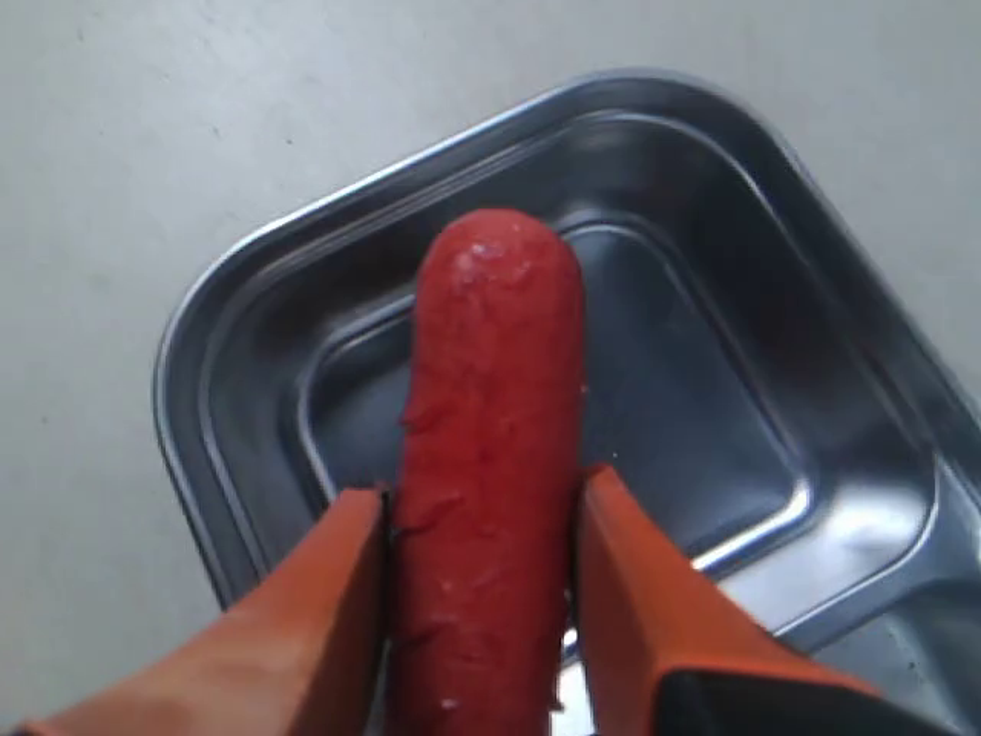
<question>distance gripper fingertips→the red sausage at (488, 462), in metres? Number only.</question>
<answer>0.024</answer>
